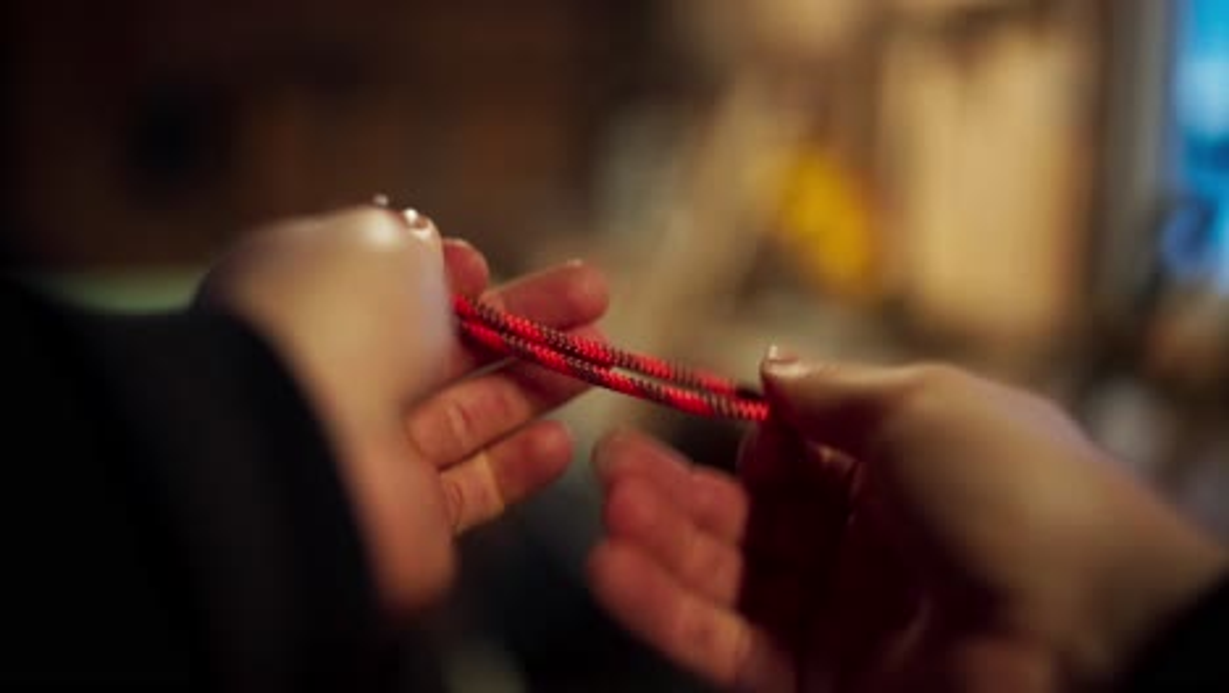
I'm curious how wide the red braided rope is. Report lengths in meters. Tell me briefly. The real-world width of the red braided rope is close to 0.01 m.
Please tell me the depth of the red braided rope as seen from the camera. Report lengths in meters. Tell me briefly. The red braided rope is at a depth of 0.57 m.
